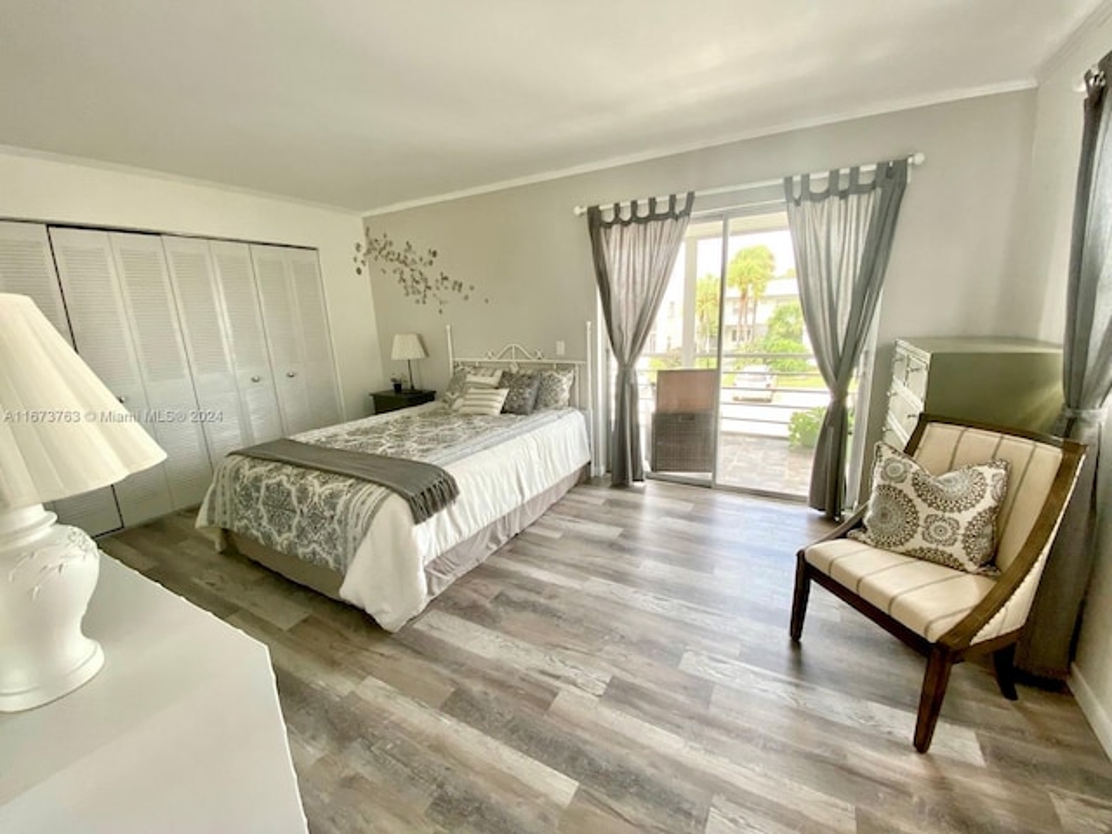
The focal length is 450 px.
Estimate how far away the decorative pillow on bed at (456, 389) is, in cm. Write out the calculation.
Opposite edges: (465, 367), (447, 406)
True size ≈ 36.9 cm
Size in pixels = sqrt((465 - 447)^2 + (406 - 367)^2) = 43 px
Distance from the camera = focal length * true size / size in pixels = 450 * 36.9 / 43 = 386.2 cm
